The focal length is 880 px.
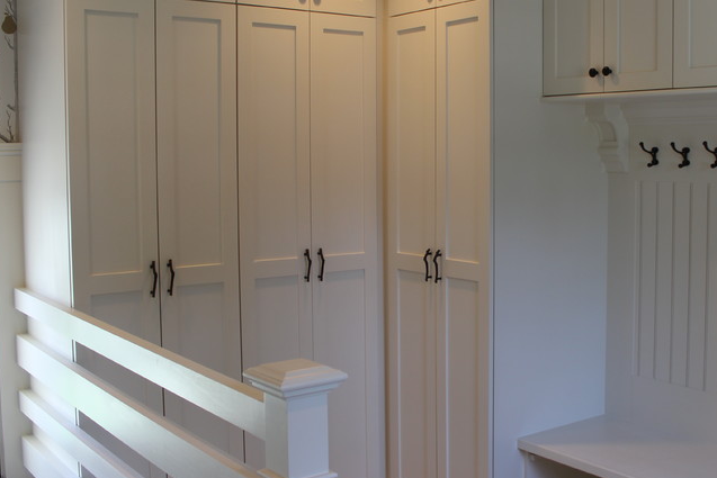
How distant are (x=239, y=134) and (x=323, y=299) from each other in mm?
694

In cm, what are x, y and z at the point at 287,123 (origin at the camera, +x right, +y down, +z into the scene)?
(-25, -42, 319)

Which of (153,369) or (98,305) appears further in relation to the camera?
(98,305)

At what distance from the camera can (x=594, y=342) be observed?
10.7ft

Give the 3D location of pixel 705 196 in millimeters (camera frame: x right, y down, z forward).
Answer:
(1183, -145, 2924)

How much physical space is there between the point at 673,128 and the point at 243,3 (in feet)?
5.10

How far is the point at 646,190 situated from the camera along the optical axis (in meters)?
3.10

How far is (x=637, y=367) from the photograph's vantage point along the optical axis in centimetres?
320

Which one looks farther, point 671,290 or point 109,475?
point 671,290

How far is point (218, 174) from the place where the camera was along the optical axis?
308cm

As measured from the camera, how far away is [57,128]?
290 cm

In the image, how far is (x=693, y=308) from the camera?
9.80ft

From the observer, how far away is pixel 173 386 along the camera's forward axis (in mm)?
2165

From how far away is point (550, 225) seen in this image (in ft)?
10.2

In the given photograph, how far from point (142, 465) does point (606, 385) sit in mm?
1693

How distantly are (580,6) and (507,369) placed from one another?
127 cm

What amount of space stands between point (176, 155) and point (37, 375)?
2.85 ft

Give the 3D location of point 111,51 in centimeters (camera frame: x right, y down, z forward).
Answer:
(-78, -60, 287)

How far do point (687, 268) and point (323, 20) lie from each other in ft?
5.18

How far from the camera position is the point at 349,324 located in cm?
339

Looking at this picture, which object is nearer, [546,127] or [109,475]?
[109,475]
